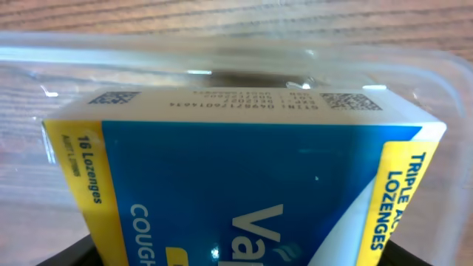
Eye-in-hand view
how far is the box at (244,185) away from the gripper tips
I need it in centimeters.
4.7

